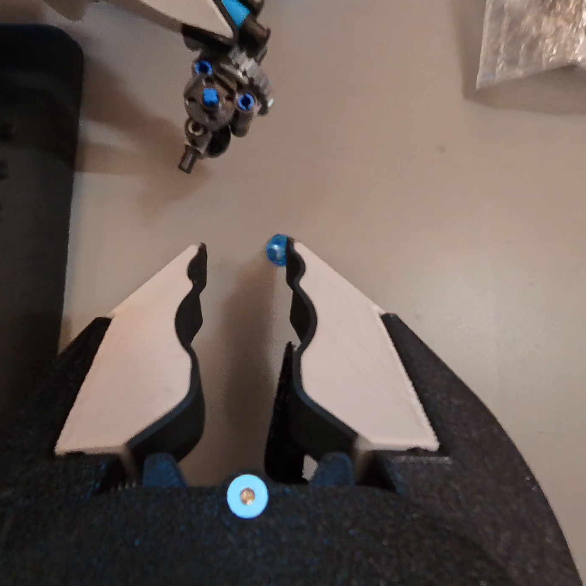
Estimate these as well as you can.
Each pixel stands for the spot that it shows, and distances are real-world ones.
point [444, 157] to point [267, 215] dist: 95 millimeters
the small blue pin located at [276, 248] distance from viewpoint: 159 millimeters
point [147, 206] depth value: 170 millimeters
